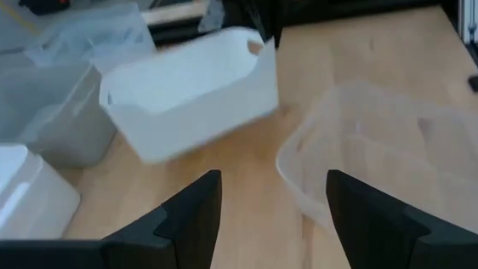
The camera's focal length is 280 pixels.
**Question:** Estimate how much forward motion is left before the fingertips draw level with the white basket at (427, 151). (Unit: millimeters)
**Answer:** ~193 millimetres.

**Question:** Should you shift left or right to be lined up with the white basket at (427, 151)?
**Answer:** Right.

